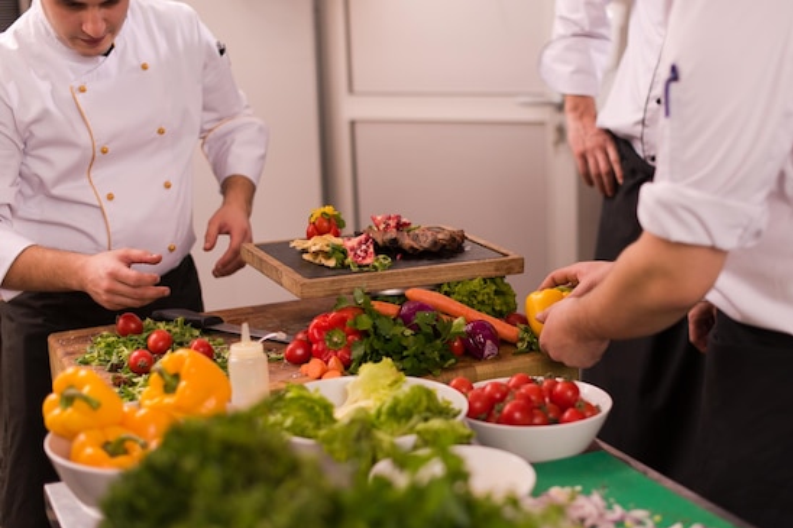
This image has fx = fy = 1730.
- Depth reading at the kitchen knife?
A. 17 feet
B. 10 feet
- B. 10 feet
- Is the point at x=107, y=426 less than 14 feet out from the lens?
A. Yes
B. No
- A. Yes
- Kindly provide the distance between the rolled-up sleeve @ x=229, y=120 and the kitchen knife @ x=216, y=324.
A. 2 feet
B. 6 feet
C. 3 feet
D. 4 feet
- A. 2 feet
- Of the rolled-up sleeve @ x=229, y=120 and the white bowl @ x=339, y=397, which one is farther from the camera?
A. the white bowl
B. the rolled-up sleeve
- B. the rolled-up sleeve
